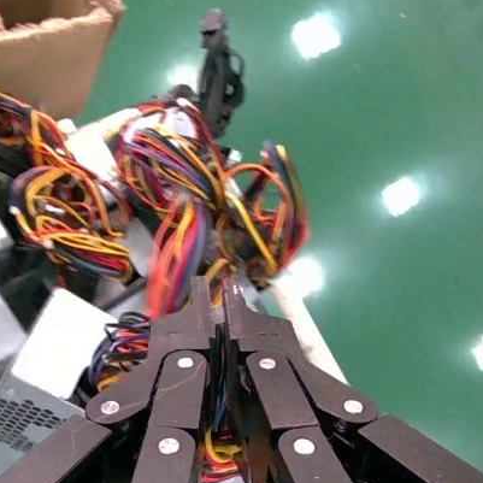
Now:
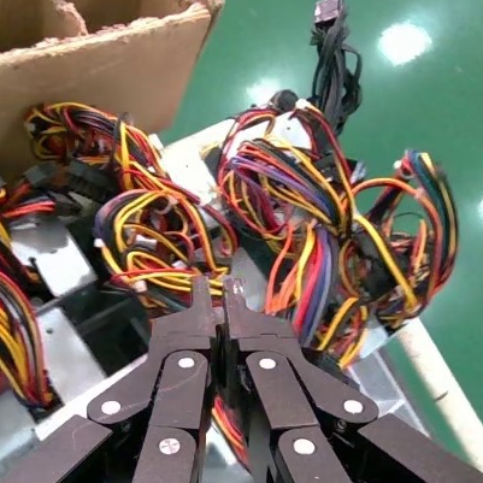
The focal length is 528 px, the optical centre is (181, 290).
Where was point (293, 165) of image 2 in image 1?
[177, 152]
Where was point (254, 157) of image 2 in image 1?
[146, 143]
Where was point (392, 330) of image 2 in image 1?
[261, 289]
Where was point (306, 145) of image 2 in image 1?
[192, 134]
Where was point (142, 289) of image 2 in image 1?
[50, 247]
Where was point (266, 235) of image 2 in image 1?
[157, 208]
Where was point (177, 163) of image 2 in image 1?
[81, 146]
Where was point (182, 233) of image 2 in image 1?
[84, 203]
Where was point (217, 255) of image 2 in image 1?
[114, 223]
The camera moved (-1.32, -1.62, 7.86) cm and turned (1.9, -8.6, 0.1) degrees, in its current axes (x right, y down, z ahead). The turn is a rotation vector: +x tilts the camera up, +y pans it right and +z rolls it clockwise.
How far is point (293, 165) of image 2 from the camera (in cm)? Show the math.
In image 1: (177, 152)
Lens distortion: small
Without the rotation = (177, 152) rotated by (-1.9, 8.6, -0.1) degrees = (256, 169)
Disparity in x = 256 − 293 = -37 px
Pixels from centre = 256 − 181 = 75 px
Depth = (focal length × move right − pixels from centre × move ahead) / disparity = (528 × (-1.32) − 75 × 7.86) / (-37) = (-696.96 − 589.5) / (-37) = -1286.46 / (-37) = 34.8 cm
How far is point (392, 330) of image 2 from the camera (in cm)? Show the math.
In image 1: (261, 289)
Lens distortion: small
Without the rotation = (261, 289) rotated by (-1.9, 8.6, -0.1) degrees = (345, 307)
Disparity in x = 345 − 392 = -47 px
Pixels from centre = 345 − 181 = 164 px
Depth = (focal length × move right − pixels from centre × move ahead) / disparity = (528 × (-1.32) − 164 × 7.86) / (-47) = (-696.96 − 1289.04) / (-47) = -1986 / (-47) = 42.3 cm
